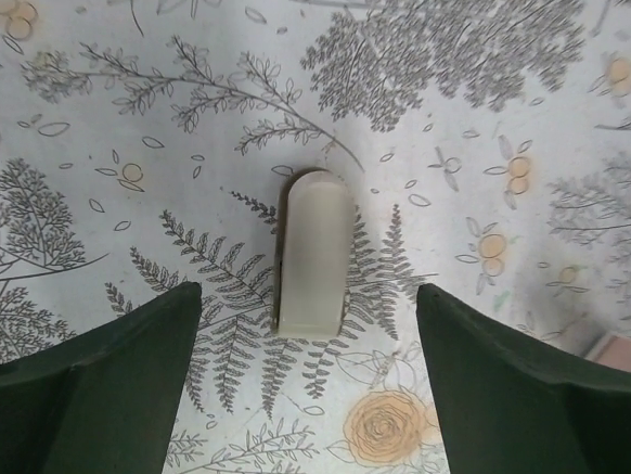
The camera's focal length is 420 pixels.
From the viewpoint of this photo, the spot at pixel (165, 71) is 16.0 cm away.
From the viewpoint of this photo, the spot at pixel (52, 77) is 15.5 cm away.
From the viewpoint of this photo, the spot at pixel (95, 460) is 8.0 cm away.
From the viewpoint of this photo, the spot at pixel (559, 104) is 18.3 cm away.
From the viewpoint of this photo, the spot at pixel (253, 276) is 17.8 cm away.
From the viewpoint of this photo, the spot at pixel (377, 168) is 17.7 cm away.
